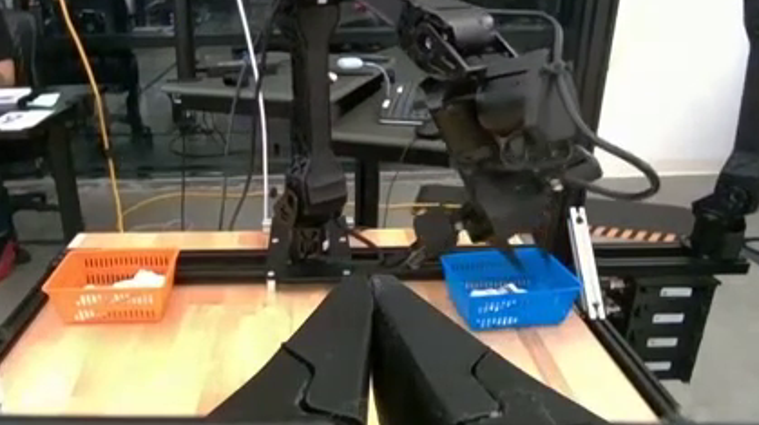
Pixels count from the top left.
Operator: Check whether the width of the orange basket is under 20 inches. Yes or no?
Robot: yes
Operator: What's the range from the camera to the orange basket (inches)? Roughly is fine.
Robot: Estimated at 29 inches.
